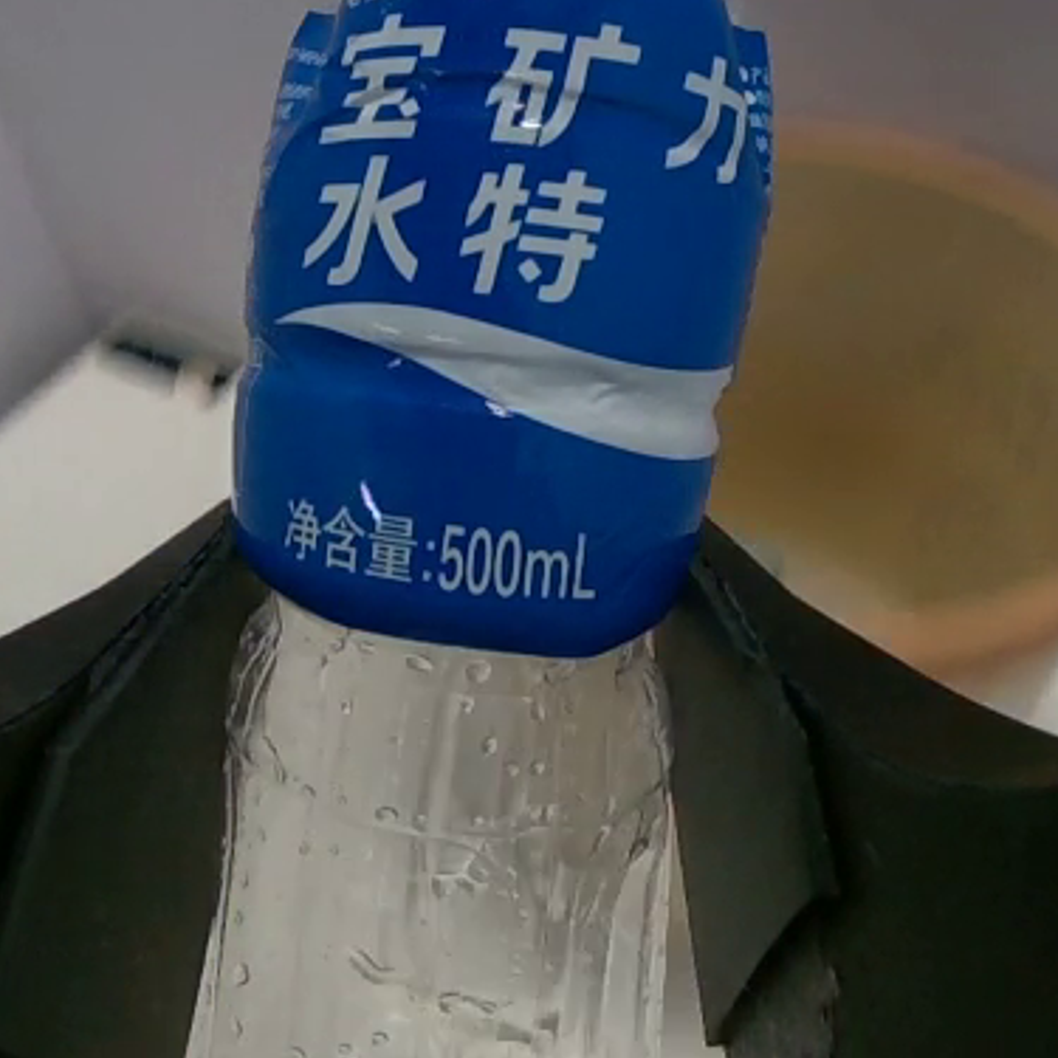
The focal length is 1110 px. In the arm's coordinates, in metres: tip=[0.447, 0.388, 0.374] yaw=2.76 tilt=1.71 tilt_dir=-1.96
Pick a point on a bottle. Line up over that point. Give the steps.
Bottle: pixel (517, 162)
Spot straight below the gripper: (462, 526)
Gap right in the picture ≈ 0.013 m
Gap up in the picture ≈ -0.009 m (as if seen from straight overhead; perspective puts the point's pixel above the landing spot)
Picture right, in the arm's axes = (cos(yaw), sin(yaw)) = (cos(2.76), sin(2.76)) = (-0.928, 0.372)
Picture up, in the arm's axes = (-sin(yaw), cos(yaw)) = (-0.372, -0.928)
Move = gap right × picture right + gap up × picture up = 0.013 × (-0.928, 0.372) + (-0.009) × (-0.372, -0.928) = (-0.009, 0.013) m
Goal = tip + move = (0.447, 0.388) + (-0.009, 0.013) = (0.438, 0.401) m
Length of the move = √((-0.009)² + 0.013²) = 0.016 m
Lined up to begin with (within 0.02 m)? 0.016 < 0.02, so yes
